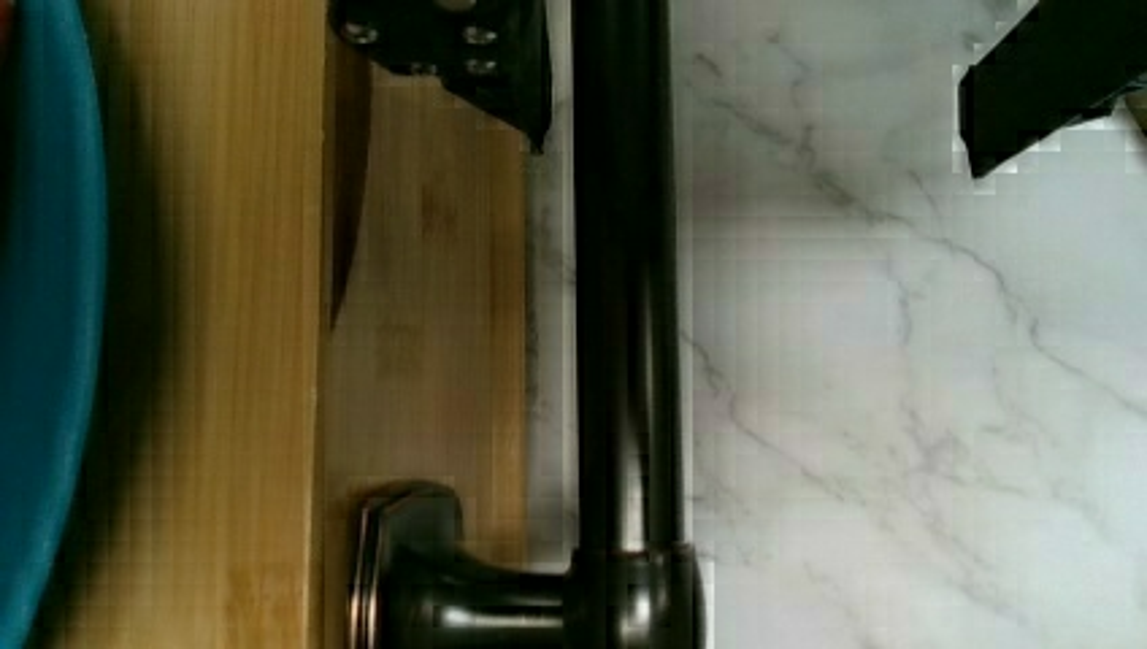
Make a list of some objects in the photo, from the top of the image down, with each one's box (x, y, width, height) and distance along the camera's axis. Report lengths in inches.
blue bowl: [0, 0, 106, 649], 5.0 in
black metal handle: [349, 0, 354, 649], 6.3 in
wooden drawer: [35, 0, 490, 649], 5.4 in

